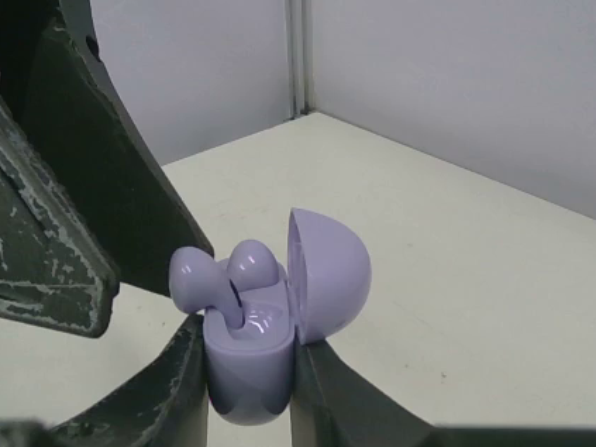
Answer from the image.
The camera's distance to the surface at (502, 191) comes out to 0.66 m.
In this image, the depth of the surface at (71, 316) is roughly 0.09 m.
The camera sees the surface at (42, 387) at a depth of 0.41 m.
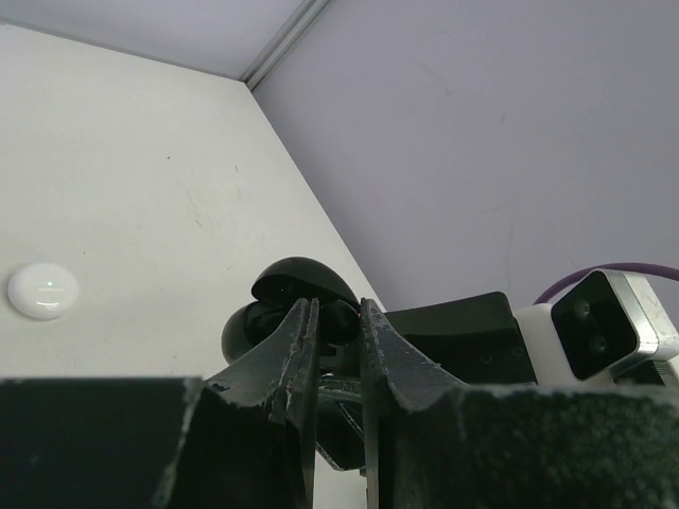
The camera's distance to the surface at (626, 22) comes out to 0.55 m.
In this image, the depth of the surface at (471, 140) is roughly 0.67 m.
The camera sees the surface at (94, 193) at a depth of 0.44 m.
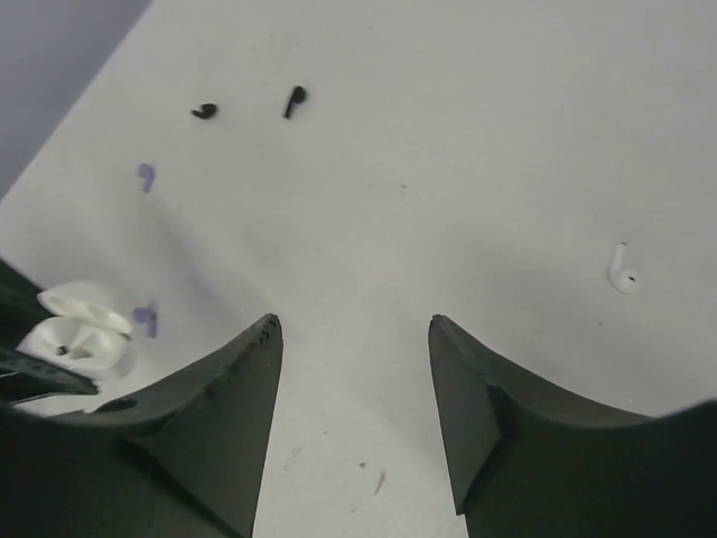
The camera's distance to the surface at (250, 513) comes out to 0.11 m.
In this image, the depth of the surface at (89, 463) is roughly 0.05 m.
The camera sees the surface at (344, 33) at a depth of 0.42 m.
